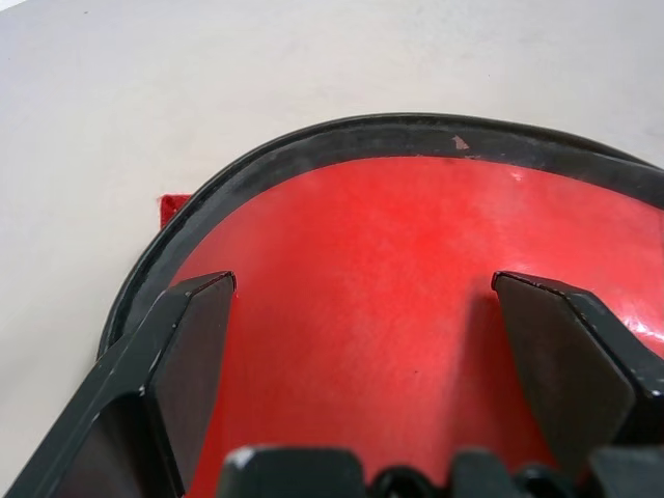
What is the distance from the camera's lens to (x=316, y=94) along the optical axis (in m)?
0.207

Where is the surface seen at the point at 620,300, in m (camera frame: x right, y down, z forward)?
(0.075, 0.013, 0.105)

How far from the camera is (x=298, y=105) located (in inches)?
7.94

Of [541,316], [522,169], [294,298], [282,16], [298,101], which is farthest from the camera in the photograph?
[282,16]

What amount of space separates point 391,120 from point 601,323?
0.342 feet

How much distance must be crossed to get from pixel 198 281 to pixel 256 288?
0.024 metres

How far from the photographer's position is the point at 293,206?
12.9 cm

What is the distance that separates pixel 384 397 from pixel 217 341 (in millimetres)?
40

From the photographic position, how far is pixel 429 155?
0.141 meters

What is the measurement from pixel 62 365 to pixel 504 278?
0.399 feet

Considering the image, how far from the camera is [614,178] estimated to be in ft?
0.423

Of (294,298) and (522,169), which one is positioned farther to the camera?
(522,169)

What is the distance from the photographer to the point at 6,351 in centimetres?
11.7

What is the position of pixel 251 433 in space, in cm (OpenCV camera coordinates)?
(-1.7, 3.9, 8.8)

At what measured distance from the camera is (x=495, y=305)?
105 millimetres

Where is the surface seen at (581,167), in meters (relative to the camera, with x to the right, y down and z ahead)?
(0.081, -0.027, 0.132)

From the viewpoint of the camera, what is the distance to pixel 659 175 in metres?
0.126

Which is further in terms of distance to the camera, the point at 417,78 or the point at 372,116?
the point at 417,78

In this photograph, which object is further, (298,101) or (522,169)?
(298,101)

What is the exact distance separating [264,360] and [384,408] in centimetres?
3.0

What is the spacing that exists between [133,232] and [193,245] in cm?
4.4

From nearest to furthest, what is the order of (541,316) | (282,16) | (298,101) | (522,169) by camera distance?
(541,316) < (522,169) < (298,101) < (282,16)

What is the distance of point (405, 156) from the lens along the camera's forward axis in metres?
0.142
